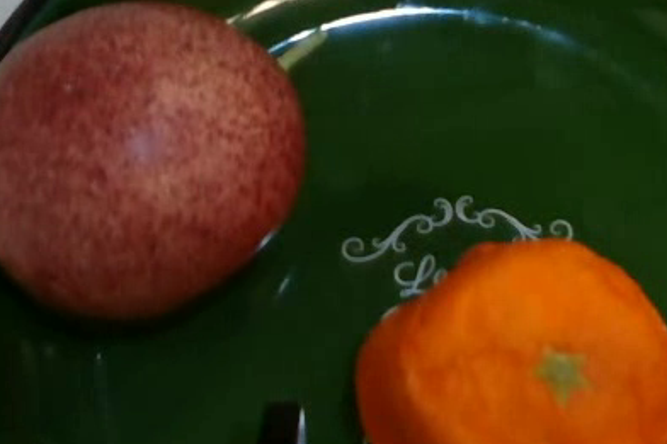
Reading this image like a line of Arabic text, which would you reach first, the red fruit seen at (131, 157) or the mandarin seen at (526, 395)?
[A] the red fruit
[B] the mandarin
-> B
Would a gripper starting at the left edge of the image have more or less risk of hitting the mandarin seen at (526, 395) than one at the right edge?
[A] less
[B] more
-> A
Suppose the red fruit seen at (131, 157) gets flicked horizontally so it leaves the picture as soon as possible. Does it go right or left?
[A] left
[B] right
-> A
